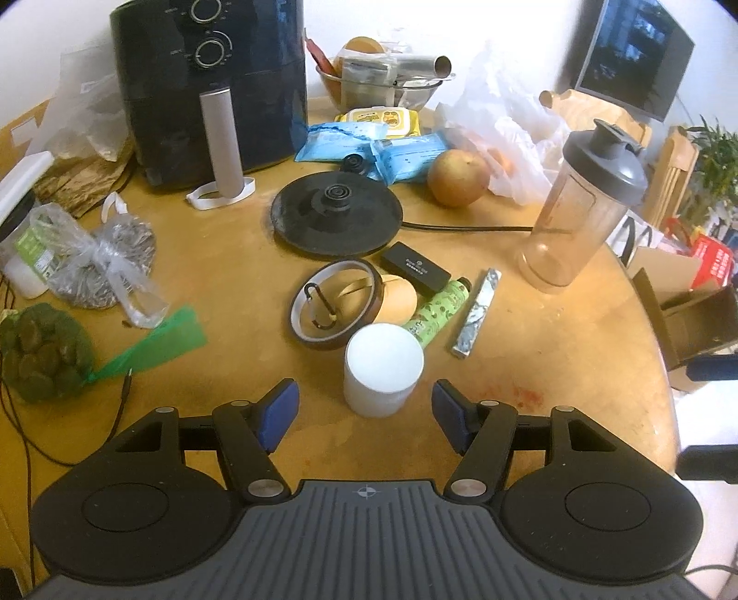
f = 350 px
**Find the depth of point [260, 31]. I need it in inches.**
10.1 inches.

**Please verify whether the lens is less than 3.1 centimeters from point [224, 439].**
No.

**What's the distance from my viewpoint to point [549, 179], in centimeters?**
35.6 centimeters.

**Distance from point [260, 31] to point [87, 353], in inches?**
14.0 inches.

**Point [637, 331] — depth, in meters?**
0.306 meters.

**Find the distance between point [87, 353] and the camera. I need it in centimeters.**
22.4 centimeters.

